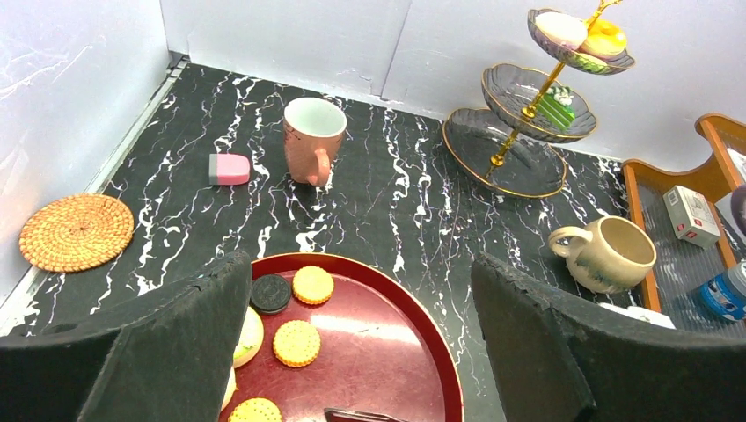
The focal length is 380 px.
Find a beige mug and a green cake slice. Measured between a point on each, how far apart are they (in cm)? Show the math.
Beige mug: pixel (610, 254), depth ≈ 49.5 cm
Green cake slice: pixel (555, 103), depth ≈ 60.7 cm
Difference in the image plane ≈ 23.2 cm
Depth difference = 60.7 - 49.5 = 11.2 cm
Distance = √(difference in the image plane² + depth difference²) = √(23.2² + 11.2²) = 25.8 cm
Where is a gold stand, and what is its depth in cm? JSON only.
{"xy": [530, 110], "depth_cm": 61.3}
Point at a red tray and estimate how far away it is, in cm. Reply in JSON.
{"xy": [382, 371], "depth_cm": 40.6}
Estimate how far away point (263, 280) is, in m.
0.425
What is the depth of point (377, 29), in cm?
65.2
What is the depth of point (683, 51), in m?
0.658
